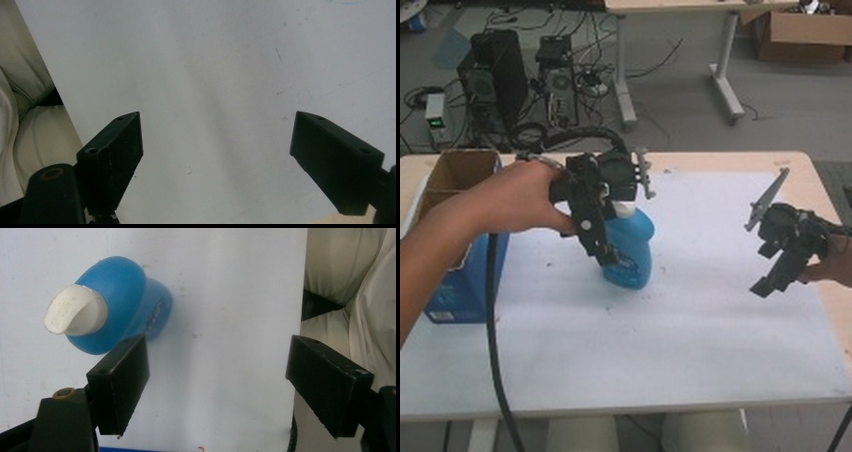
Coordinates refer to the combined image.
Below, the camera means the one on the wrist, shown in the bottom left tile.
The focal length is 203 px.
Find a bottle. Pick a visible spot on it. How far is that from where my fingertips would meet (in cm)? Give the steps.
Where the fingertips would meet: pixel (216, 351), depth ≈ 11.2 cm
Bottle: pixel (121, 301), depth ≈ 14.8 cm
Forward = object depth − fingertip depth = 14.8 − 11.2 = 3.6 cm
Right of the fingertips ≈ -6.6 cm
Down from the fingertips ≈ -3.4 cm
Total distance = √(forward² + right² + down²) = √(3.6² + (-6.6)² + (-3.4)²) = 8.3 cm
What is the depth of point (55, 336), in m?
0.32
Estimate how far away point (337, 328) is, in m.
0.44
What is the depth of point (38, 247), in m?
0.31
